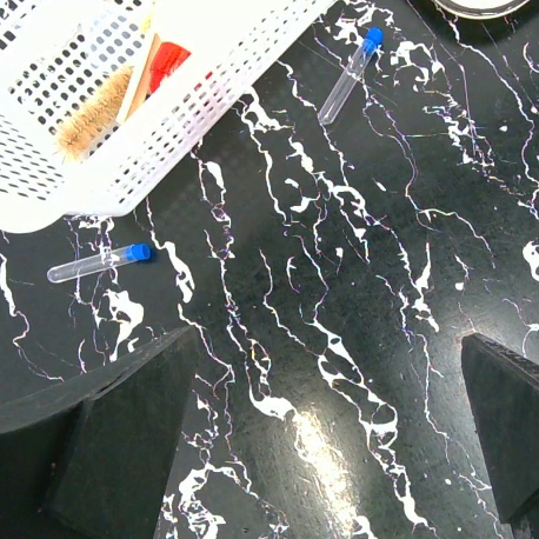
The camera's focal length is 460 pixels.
Question: Scanning this image right to left, as in Arabic, would you reach the blue cap at <372, 41> after or before the centre? Return JSON.
Answer: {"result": "before"}

Question: Suppose a sheet of paper hides the photo's left half. Would most of the blue cap at <372, 41> be hidden? Return JSON.
Answer: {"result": "no"}

